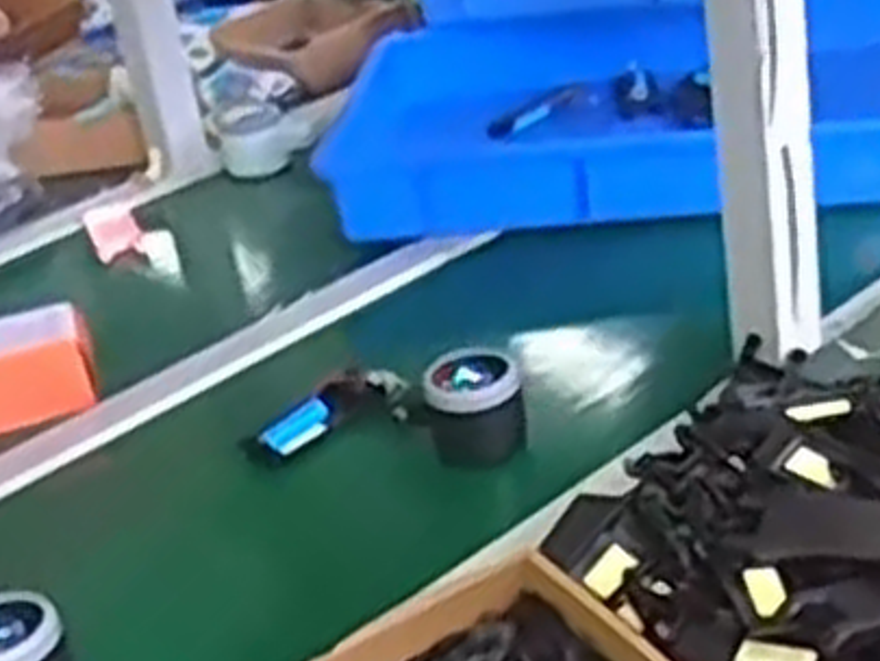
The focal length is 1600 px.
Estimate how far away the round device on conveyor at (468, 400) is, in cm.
97.6
